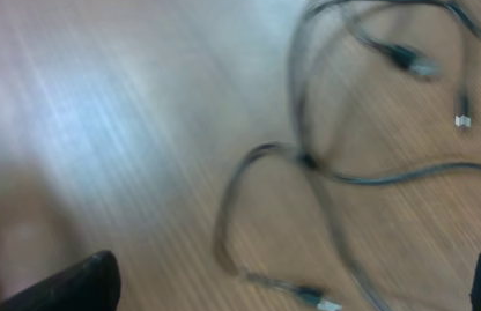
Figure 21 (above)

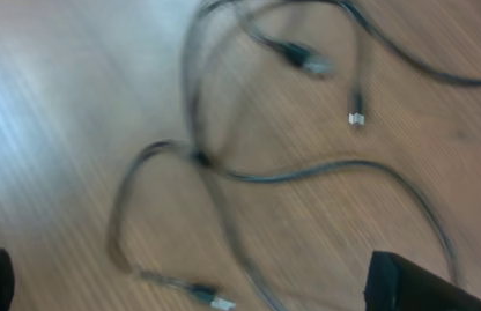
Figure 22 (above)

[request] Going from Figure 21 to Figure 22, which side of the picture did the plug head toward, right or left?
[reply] left
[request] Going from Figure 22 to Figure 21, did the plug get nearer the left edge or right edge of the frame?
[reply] right edge
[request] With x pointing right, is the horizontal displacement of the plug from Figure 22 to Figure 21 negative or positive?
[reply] positive
